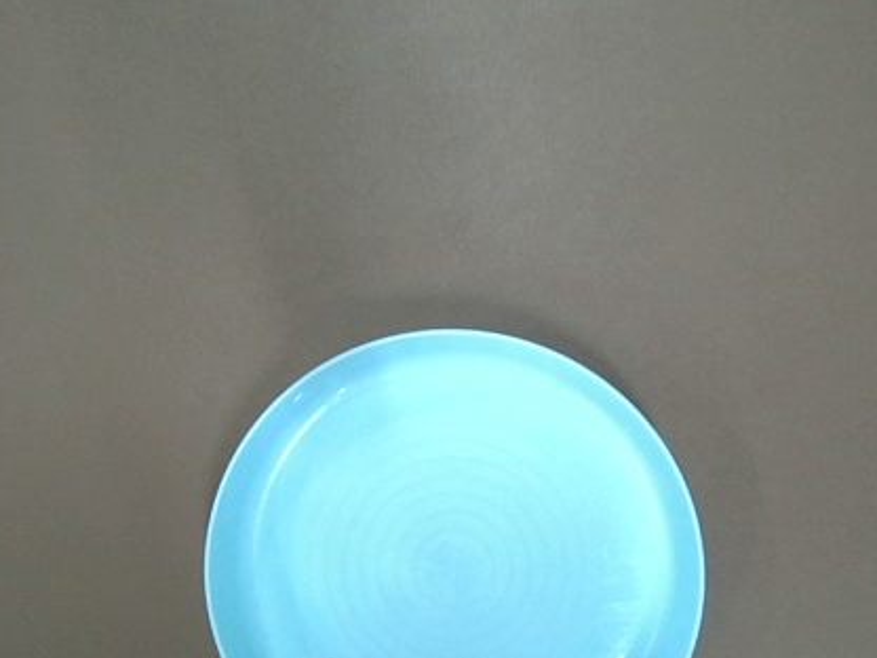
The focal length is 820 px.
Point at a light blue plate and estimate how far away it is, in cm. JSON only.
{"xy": [452, 500], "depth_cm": 31.5}
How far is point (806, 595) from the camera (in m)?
0.32
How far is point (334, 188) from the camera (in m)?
0.31
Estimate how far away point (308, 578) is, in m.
0.32
